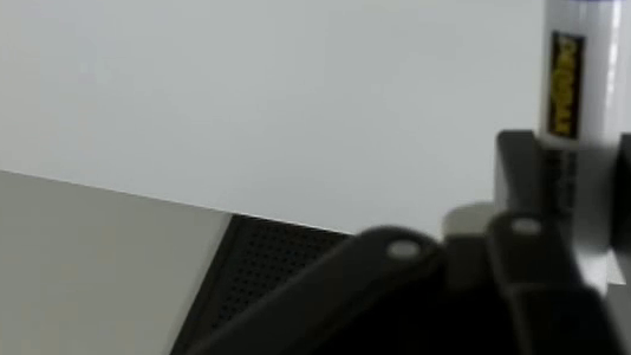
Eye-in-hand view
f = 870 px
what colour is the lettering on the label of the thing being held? yellow
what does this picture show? a dark gripper holding a white marker-like object in front of a big plain white surface.
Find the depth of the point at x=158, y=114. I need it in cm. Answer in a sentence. In this image, the depth of the point at x=158, y=114 is roughly 50.6 cm.
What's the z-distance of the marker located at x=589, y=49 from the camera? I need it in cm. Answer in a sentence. From the viewpoint of this photo, the marker located at x=589, y=49 is 14.3 cm away.
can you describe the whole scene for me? a black gripper reaches in from the bottom right and holds a white marker-like tube with a dark label upright. behind it is a large plain white surface with a slanted lower edge. below that edge there's a greyish-beige area and a dark panel covered in little dots or holes.
